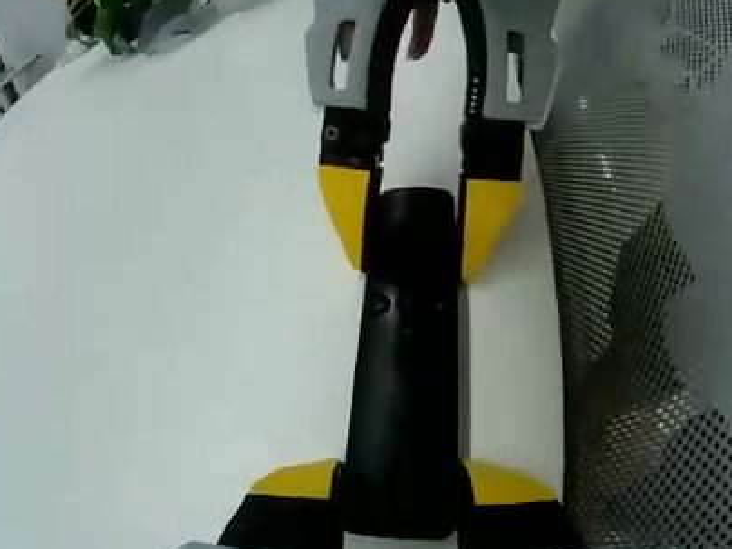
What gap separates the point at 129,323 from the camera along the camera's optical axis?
17.5 cm

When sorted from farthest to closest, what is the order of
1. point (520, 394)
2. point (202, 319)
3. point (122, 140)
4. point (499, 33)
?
point (122, 140), point (202, 319), point (520, 394), point (499, 33)

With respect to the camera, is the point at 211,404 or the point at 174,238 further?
the point at 174,238

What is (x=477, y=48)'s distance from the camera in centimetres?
11.6

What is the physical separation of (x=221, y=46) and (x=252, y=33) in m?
0.044

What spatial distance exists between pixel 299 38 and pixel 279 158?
23.4 cm

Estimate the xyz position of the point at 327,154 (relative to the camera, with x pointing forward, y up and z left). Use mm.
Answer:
(141, 45, 15)

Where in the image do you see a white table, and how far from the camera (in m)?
[129, 334], 0.171 m

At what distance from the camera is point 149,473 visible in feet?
0.426

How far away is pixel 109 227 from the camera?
22.1 centimetres

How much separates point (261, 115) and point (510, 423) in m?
0.266

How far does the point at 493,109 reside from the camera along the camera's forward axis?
0.396ft

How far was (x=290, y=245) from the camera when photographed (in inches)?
7.52

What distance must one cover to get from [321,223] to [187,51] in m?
0.416

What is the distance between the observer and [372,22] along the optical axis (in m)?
0.115

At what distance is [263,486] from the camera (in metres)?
0.082

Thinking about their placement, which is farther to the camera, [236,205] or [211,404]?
[236,205]

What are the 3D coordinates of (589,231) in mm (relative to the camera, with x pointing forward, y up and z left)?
(175, 23, -116)
